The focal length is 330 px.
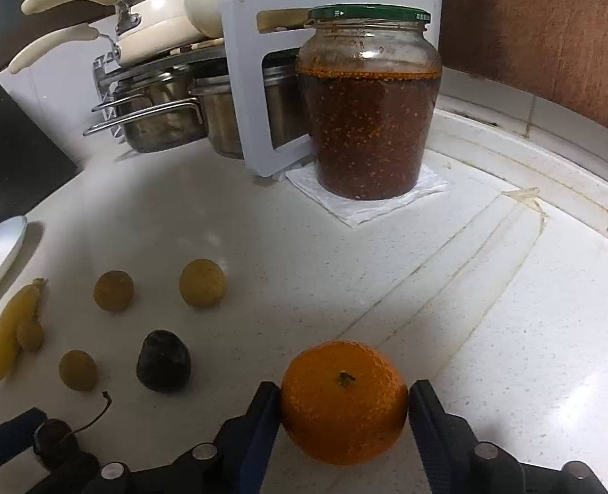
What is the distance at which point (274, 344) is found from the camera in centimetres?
15.8

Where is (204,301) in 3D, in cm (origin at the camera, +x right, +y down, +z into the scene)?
(-5.5, 2.8, 17.3)

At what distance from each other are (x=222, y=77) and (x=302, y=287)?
0.219 meters

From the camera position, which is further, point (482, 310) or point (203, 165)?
point (203, 165)

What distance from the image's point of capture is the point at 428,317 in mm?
160

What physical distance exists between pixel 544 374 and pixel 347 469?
10.8cm

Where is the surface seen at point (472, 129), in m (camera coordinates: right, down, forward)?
(0.158, -0.122, 0.276)

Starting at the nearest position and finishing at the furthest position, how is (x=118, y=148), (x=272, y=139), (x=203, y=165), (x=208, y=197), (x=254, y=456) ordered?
(x=254, y=456), (x=272, y=139), (x=208, y=197), (x=203, y=165), (x=118, y=148)

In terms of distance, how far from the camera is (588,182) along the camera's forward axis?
19.9cm

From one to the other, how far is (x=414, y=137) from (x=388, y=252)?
3.37 inches

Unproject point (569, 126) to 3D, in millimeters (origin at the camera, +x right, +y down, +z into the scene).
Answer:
(222, -119, 202)

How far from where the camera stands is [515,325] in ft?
0.483

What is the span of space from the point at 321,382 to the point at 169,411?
0.086m

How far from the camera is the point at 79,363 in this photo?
14.0 centimetres

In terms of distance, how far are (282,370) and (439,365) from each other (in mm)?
75

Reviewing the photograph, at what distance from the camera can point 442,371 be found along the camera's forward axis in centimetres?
13.4

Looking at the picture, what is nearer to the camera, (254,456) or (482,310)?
(254,456)

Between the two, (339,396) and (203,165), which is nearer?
(339,396)

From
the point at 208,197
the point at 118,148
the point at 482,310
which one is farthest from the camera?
the point at 118,148

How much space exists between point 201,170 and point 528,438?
0.353 m

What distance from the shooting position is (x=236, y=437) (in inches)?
3.11

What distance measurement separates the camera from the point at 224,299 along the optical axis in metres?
0.186

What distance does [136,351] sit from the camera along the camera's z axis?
16.3 cm
